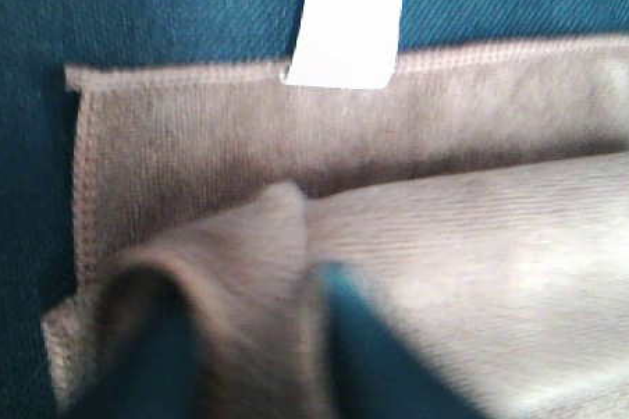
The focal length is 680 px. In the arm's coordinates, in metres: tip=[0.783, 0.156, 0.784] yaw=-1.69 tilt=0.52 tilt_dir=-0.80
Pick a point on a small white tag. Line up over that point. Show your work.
Small white tag: at (343, 28)
Going straight down, the gripper lands at: (185, 267)
Error right in the image ≈ 0.044 m
Error up in the image ≈ 0.064 m
Image right, in the arm's axes = (cos(yaw), sin(yaw)) = (cos(-1.69), sin(-1.69)) = (-0.119, -0.993)
Image up, in the arm's axes = (-sin(yaw), cos(yaw)) = (0.993, -0.119)
Move = error right · image right + error up · image up = 0.044 · (-0.119, -0.993) + 0.064 · (0.993, -0.119) = (0.058, -0.051) m
Target = tip + move = (0.783, 0.156) + (0.058, -0.051) = (0.841, 0.105) m
Length of the move = √(0.058² + (-0.051)²) = 0.077 m
Lined up already (within 0.02 m)? 0.077 ≥ 0.02, so no
